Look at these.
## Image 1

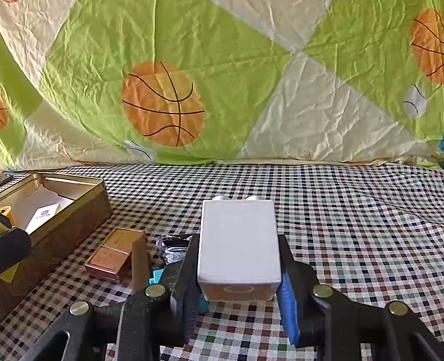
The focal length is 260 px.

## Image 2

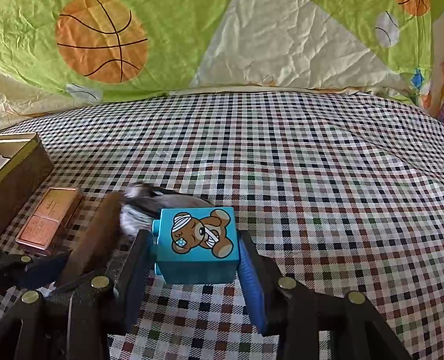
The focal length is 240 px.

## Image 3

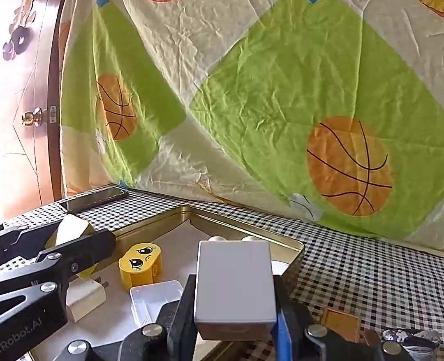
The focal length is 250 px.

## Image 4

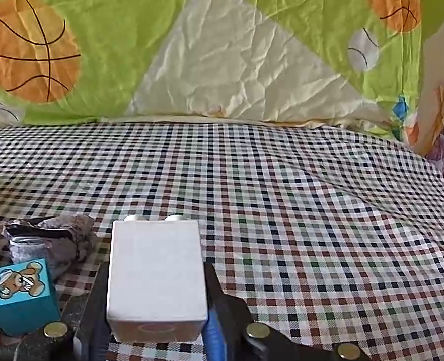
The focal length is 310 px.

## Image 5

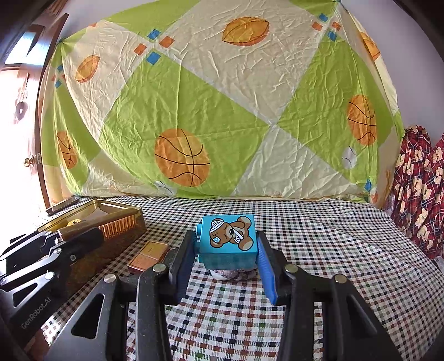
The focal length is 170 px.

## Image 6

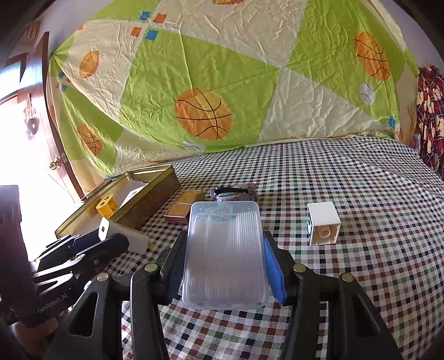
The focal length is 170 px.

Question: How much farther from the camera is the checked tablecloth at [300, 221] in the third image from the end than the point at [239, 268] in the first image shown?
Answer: 18.2 cm

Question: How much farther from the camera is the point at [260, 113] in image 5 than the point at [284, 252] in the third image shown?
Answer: 9.3 cm

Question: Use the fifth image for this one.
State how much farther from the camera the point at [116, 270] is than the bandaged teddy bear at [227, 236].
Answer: 9.8 cm

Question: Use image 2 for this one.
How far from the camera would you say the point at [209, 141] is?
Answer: 27.9 cm

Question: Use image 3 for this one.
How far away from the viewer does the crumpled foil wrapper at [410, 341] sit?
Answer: 13.8 cm

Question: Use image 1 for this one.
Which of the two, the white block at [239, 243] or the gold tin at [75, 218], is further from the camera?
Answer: the gold tin

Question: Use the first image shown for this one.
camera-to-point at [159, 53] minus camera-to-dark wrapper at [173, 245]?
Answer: 16.7 cm

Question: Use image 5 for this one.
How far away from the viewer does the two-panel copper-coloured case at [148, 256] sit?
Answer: 23.0 cm

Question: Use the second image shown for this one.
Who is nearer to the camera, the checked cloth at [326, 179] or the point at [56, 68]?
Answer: the checked cloth at [326, 179]

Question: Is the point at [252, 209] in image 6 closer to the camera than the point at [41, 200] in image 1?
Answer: yes

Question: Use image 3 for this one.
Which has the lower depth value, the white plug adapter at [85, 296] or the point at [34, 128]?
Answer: the white plug adapter at [85, 296]

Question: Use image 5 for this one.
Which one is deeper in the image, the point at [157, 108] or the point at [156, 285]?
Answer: the point at [157, 108]

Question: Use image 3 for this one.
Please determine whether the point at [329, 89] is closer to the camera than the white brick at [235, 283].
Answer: no

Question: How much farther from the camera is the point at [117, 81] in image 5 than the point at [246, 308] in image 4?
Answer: 27.4 cm

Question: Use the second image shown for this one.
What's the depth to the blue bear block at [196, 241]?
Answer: 11.1 cm

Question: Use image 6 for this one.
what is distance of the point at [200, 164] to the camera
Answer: 46.1 cm

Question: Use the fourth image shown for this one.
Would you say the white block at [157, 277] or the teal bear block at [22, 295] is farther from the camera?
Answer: the teal bear block

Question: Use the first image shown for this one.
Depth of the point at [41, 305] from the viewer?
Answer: 18.2 cm

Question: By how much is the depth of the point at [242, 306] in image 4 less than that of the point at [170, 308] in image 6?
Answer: 4.0 cm

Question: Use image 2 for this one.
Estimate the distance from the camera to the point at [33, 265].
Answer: 10.8 cm

